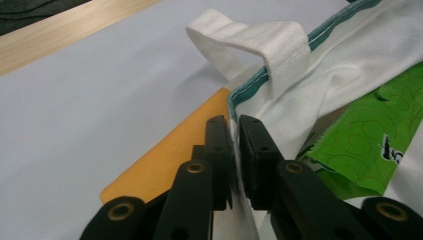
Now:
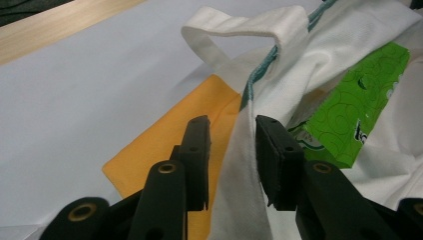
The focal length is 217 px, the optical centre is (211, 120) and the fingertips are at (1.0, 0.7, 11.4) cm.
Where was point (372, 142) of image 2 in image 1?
[409, 165]
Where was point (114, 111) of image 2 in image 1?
[118, 125]
